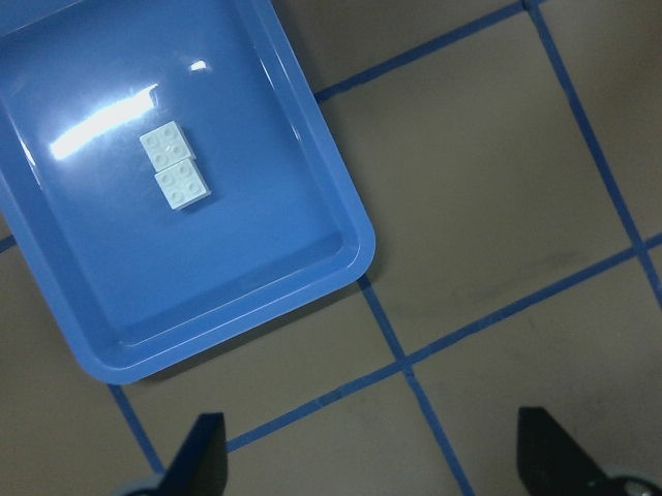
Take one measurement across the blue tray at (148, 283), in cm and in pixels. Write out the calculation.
Physical size ≈ 26.2 cm
Edges: (9, 222), (307, 86)
Size in pixels = √((307 - 9)² + (222 - 86)²) = 328 px
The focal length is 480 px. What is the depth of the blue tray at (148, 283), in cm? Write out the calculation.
Distance = focal length · physical size / size in pixels = 480 · 26.2 / 328 = 38.3 cm
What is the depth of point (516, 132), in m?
0.42
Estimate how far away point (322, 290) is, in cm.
39.3
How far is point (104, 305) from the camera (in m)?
0.42
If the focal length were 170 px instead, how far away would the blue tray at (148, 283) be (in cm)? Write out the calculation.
Distance = focal length · physical size / size in pixels = 170 · 26.2 / 328 = 13.6 cm
